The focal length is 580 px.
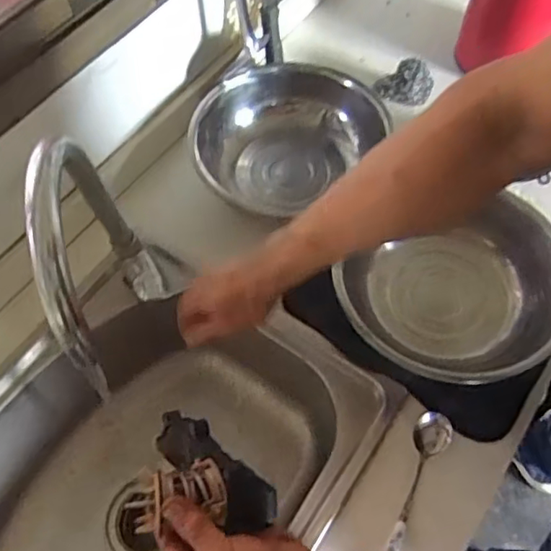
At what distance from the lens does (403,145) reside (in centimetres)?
45.0

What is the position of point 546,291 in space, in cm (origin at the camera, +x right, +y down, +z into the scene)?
(29.1, 1.7, 62.3)

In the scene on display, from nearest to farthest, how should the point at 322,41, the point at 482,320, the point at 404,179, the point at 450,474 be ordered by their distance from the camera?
the point at 404,179
the point at 450,474
the point at 482,320
the point at 322,41

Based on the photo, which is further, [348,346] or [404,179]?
[348,346]

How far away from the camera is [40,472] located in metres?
0.780

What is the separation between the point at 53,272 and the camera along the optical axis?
0.436 metres

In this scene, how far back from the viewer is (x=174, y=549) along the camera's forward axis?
0.459 metres

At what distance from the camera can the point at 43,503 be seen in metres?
0.781

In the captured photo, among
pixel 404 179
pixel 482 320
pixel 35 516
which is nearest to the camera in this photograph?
pixel 404 179

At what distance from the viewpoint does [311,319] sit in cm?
103.4

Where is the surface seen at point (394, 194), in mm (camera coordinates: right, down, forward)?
(95, -65, 462)

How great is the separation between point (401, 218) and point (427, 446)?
0.268m

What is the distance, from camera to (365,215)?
475mm

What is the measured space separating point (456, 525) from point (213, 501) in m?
0.270

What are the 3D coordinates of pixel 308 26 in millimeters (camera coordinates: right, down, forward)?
(56, -424, 988)

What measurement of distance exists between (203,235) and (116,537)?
0.431 m

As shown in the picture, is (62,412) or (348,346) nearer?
(62,412)

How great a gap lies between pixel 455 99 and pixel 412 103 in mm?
484

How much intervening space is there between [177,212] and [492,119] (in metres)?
0.527

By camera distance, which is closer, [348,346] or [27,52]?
[27,52]

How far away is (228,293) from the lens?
554 mm

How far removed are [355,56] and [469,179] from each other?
0.586 meters

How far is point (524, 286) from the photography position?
62.7 centimetres
